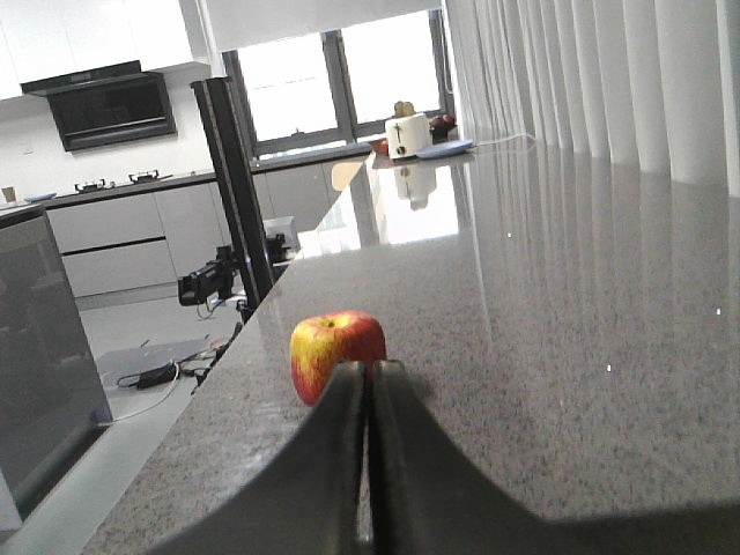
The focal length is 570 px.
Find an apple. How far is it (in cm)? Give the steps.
Location: (325, 340)
Edge pixels: (291, 373), (375, 319)
Size in pixels = sqrt((375 - 291)^2 + (373 - 319)^2) = 100 px
Physical size ≈ 7.3 cm
Distance from the camera = focal length * physical size / size in pixels = 570 * 7.3 / 100 = 41.6 cm
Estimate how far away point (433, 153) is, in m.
2.169
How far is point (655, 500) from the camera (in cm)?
28.1
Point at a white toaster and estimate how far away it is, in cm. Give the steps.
Location: (407, 133)
Edge pixels: (388, 140), (429, 132)
Size in pixels = sqrt((429 - 388)^2 + (140 - 132)^2) = 42 px
Physical size ≈ 17.3 cm
Distance from the camera = focal length * physical size / size in pixels = 570 * 17.3 / 42 = 234.8 cm
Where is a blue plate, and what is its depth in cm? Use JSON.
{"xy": [435, 149], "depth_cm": 219.5}
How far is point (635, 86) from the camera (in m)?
1.085
